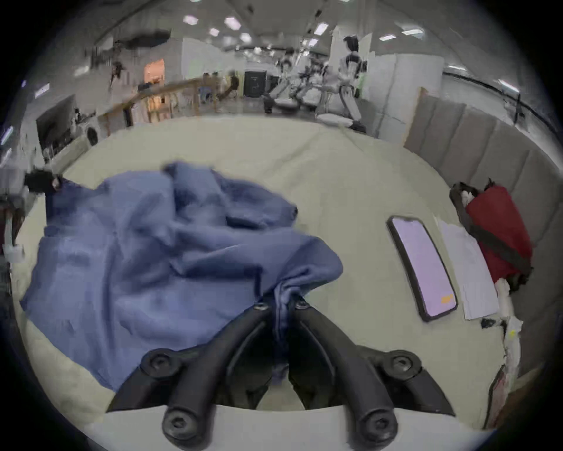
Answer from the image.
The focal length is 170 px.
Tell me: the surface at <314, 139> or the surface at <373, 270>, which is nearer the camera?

the surface at <373, 270>

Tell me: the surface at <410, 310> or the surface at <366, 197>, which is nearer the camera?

the surface at <410, 310>

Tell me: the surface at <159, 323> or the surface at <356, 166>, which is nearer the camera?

the surface at <159, 323>

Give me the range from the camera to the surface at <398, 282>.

0.153 metres

